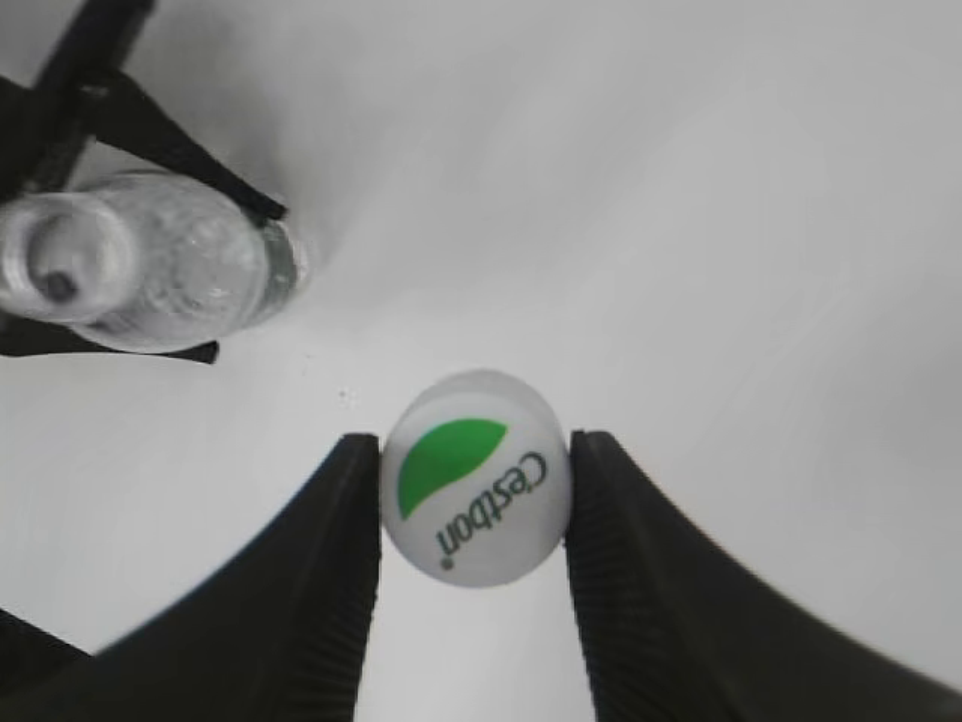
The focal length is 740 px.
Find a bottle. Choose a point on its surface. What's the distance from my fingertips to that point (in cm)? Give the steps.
Where the fingertips would meet: at (477, 488), depth ≈ 12.1 cm
Bottle: at (108, 279), depth ≈ 16.7 cm
Forward = object depth - fingertip depth = 16.7 - 12.1 = 4.6 cm
Right of the fingertips ≈ -8.3 cm
Down from the fingertips ≈ -3.8 cm
Total distance = √(forward² + right² + down²) = √(4.6² + (-8.3)² + (-3.8)²) = 10.2 cm
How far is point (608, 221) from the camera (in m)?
0.340
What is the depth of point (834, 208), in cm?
34.3
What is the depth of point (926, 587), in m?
0.363
